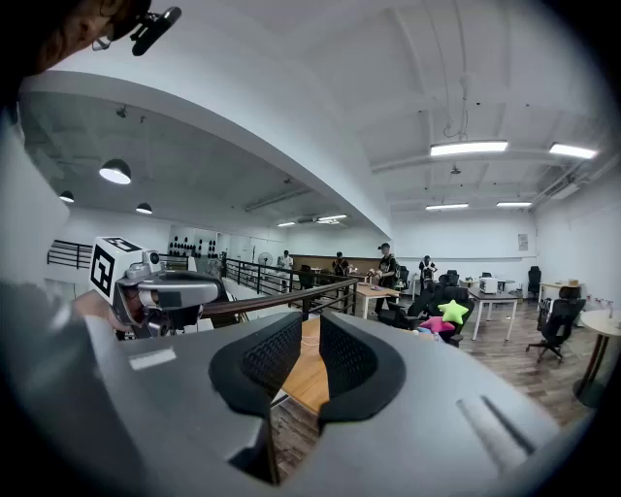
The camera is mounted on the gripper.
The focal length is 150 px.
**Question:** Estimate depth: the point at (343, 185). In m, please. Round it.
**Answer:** about 2.0 metres

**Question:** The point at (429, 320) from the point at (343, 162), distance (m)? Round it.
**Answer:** about 2.4 metres

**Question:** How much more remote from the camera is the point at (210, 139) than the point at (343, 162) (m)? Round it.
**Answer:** about 0.4 metres

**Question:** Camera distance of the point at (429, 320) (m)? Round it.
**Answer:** about 1.3 metres

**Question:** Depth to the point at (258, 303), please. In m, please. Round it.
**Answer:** about 1.0 metres

